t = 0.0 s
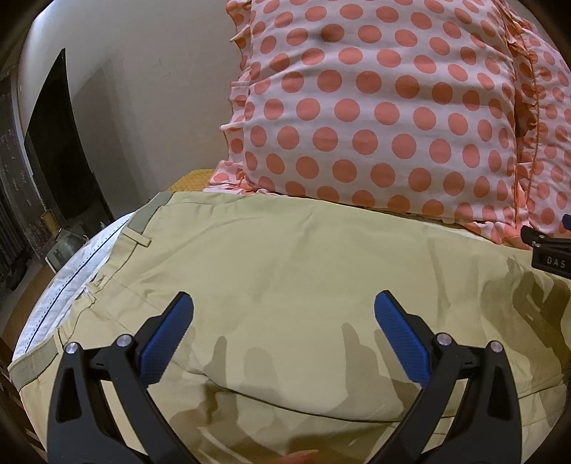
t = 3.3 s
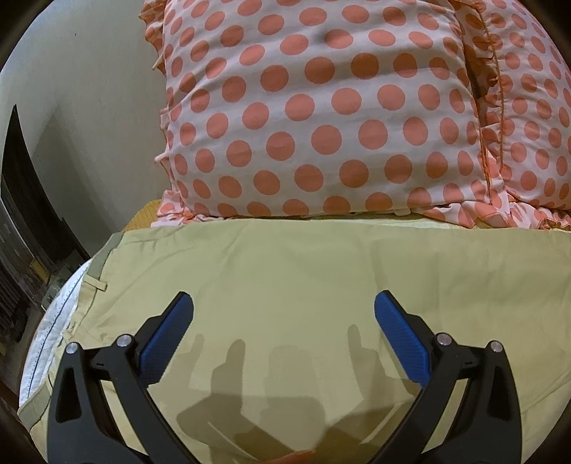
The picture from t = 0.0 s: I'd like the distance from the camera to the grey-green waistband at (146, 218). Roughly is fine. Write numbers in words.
Twenty-six centimetres
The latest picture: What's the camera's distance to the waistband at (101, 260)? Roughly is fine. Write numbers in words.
Twenty-three centimetres
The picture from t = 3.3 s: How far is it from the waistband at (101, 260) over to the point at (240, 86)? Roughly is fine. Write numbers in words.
Twenty-nine centimetres
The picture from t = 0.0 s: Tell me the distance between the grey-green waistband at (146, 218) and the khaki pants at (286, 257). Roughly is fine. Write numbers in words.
Twenty centimetres
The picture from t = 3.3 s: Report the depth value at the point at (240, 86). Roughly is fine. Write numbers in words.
Eighteen centimetres
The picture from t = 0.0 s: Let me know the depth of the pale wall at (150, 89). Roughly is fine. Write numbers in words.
Thirty-nine centimetres
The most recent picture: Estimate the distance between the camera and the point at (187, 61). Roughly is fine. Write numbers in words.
Eighteen centimetres
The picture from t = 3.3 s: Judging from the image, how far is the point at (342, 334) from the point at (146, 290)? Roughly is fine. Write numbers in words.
Nineteen centimetres
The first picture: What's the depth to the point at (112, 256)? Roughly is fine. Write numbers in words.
Twenty-two centimetres
